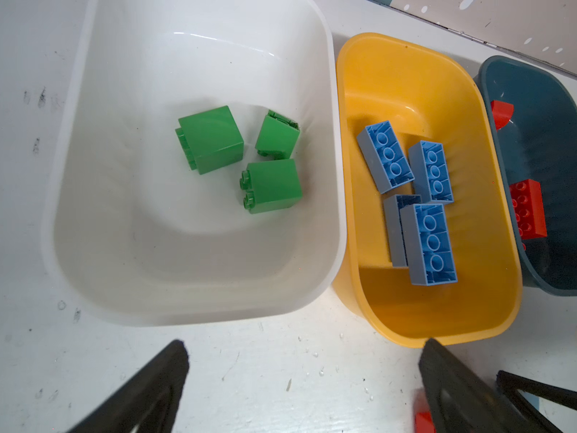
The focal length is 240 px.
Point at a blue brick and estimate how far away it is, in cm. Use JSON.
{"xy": [384, 155], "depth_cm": 24.3}
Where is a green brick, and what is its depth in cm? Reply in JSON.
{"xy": [208, 134], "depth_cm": 18.3}
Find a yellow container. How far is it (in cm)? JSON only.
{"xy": [401, 83], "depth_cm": 26.6}
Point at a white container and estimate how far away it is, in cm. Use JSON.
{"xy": [155, 244], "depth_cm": 18.5}
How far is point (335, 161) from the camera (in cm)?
17.5
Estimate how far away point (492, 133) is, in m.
0.238
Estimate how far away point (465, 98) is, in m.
0.254
